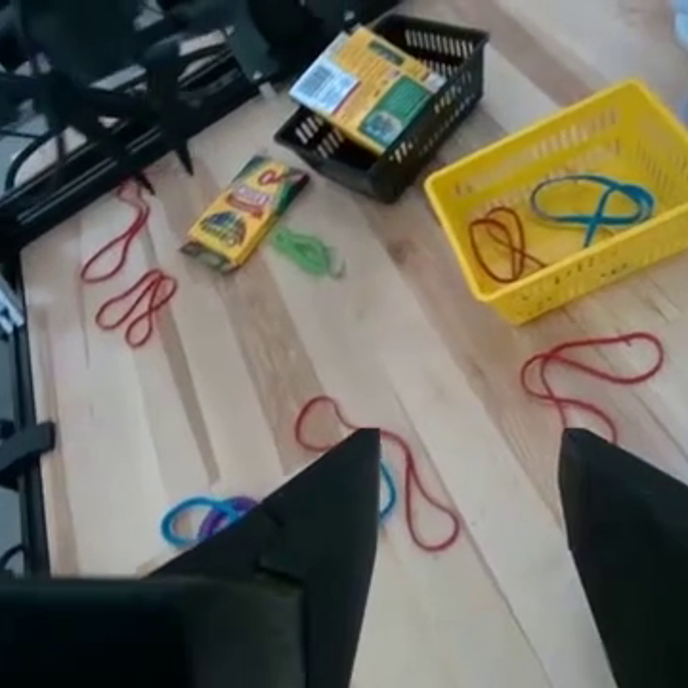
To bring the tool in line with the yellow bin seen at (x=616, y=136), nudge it right.
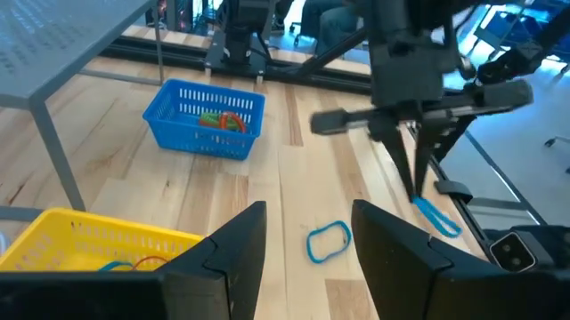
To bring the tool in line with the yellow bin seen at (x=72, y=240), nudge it left.
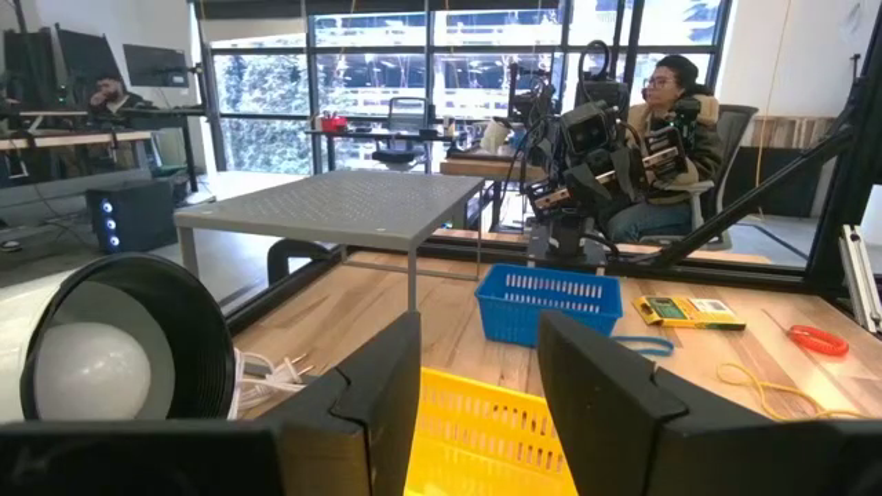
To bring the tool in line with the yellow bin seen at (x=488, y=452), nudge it right.
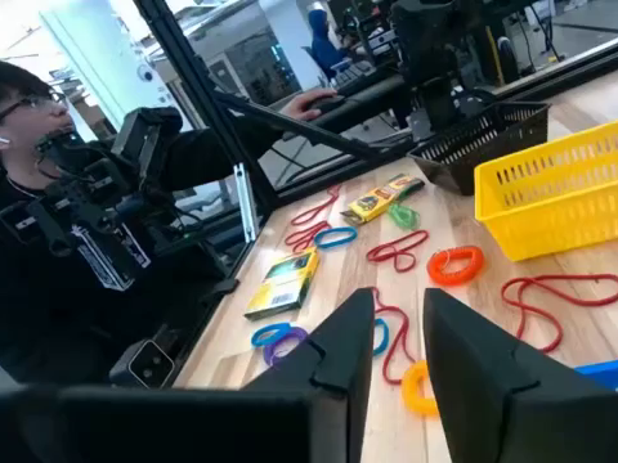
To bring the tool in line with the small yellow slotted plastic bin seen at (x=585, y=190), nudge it right.
